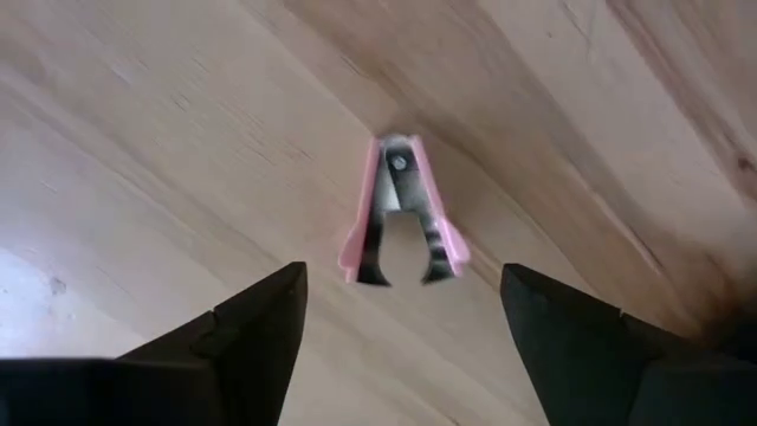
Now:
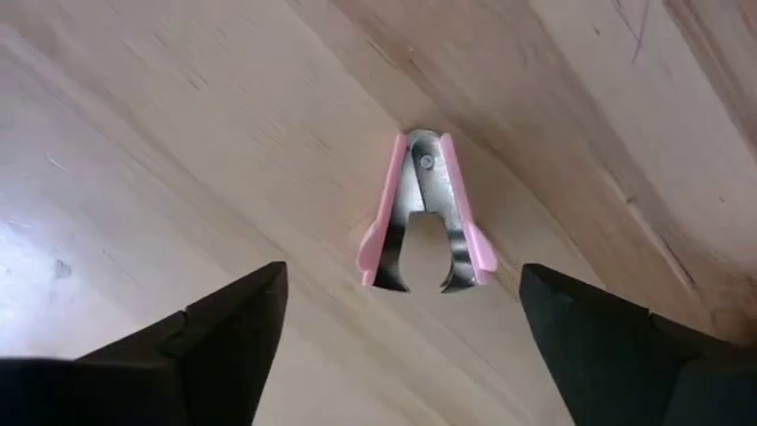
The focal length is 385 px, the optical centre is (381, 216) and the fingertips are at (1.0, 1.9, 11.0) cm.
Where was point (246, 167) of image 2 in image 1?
[232, 178]
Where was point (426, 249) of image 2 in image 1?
[404, 245]
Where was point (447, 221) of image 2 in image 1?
[423, 219]
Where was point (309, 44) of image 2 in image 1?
[285, 61]
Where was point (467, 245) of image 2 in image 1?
[442, 239]
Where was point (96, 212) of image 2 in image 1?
[89, 230]
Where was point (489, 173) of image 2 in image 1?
[458, 169]
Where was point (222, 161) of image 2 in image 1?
[209, 174]
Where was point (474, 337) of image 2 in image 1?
[456, 327]
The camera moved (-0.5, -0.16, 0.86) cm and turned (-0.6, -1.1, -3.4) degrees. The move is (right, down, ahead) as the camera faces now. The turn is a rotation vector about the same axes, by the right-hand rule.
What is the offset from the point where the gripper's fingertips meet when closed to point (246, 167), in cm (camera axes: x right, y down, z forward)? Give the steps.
Same point in image 1: (232, 178)
Lens distortion: small
Corrected for the turn = (232, 178) rotated by (0.6, 1.1, 3.4) degrees = (243, 166)
Shift in x = 243 − 246 = -3 px, too small to triangulate
Depth by eye ≈ 13.8 cm
Right of the camera = (x − centre x) × depth / focal length = (246 − 381) × 13.8 / 385 = -4.8 cm
Down from the camera = (y − centre y) × depth / focal length = (167 − 216) × 13.8 / 385 = -1.8 cm
Offset = (right, down, depth) − fingertips = (-4.8, -1.8, 13.8) − (1.0, 1.9, 11.0) = (-5.8, -3.7, 2.8) cm
Would closing now pinch that exact spot? no
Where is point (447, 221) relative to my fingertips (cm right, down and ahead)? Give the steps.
Same point in image 1: (423, 219)
Lens distortion: small
Corrected for the turn = (423, 219) rotated by (0.6, 1.1, 3.4) degrees = (430, 218)
Shift in x = 430 − 447 = -17 px
Pixels from centre = 430 − 381 = 49 px
Depth = (focal length × move right − pixels from centre × move ahead) / shift = (385 × (-0.5) − 49 × 0.86) / (-17) = (-192.5 − 42.14) / (-17) = -234.64 / (-17) = 13.8 cm
Right of the camera = (x − centre x) × depth / focal length = (447 − 381) × 13.8 / 385 = 2.4 cm
Down from the camera = (y − centre y) × depth / focal length = (221 − 216) × 13.8 / 385 = 0.2 cm
Offset = (right, down, depth) − fingertips = (2.4, 0.2, 13.8) − (1.0, 1.9, 11.0) = (1.4, -1.7, 2.8) cm
Would closing now pinch that exact spot? no
